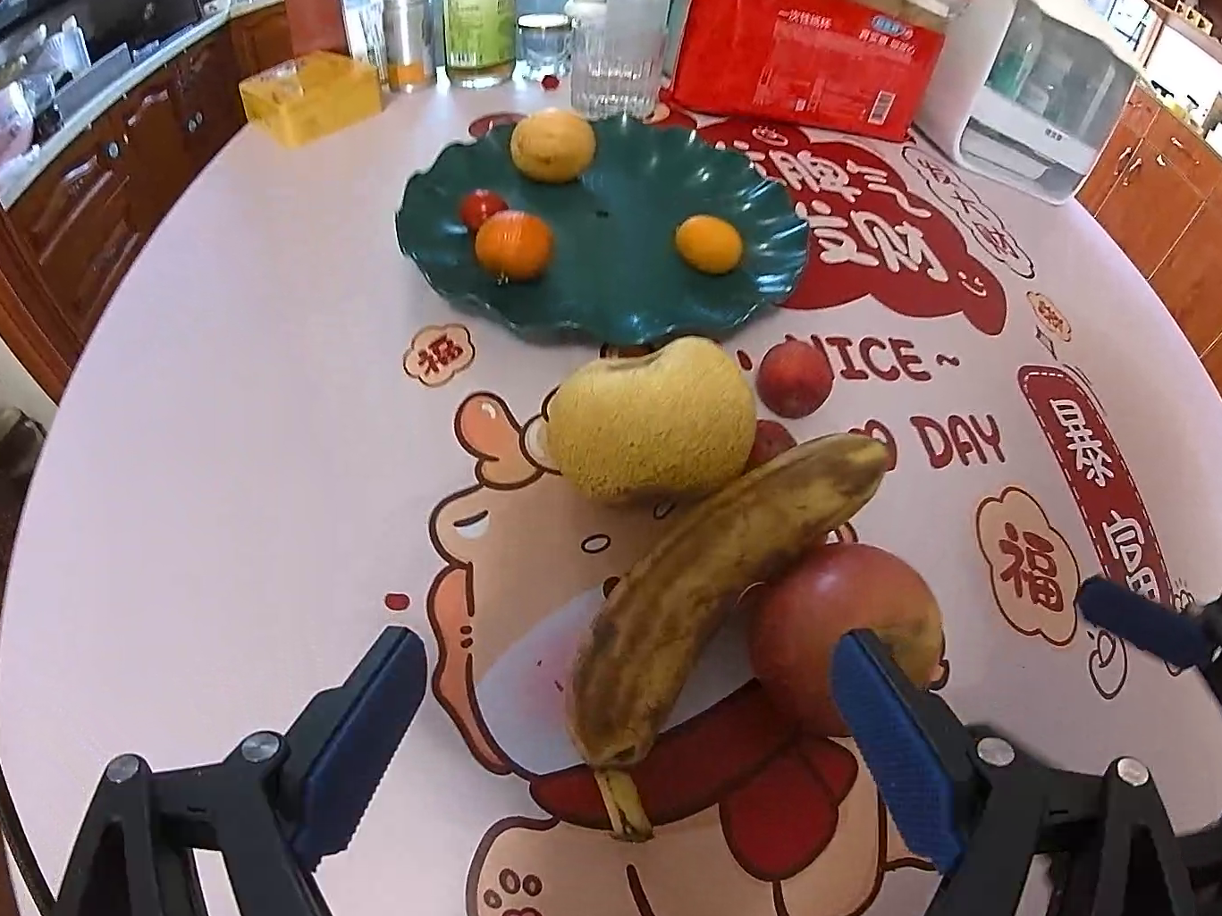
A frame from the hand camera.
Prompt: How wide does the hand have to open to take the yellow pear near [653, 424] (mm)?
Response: ~48mm

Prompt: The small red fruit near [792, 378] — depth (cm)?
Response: ~23.0cm

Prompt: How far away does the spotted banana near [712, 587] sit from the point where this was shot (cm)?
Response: ~16.6cm

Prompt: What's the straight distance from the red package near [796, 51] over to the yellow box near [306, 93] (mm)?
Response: ~435mm

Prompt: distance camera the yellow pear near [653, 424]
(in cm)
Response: ~17.0cm

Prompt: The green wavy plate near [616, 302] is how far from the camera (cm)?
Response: ~26.7cm

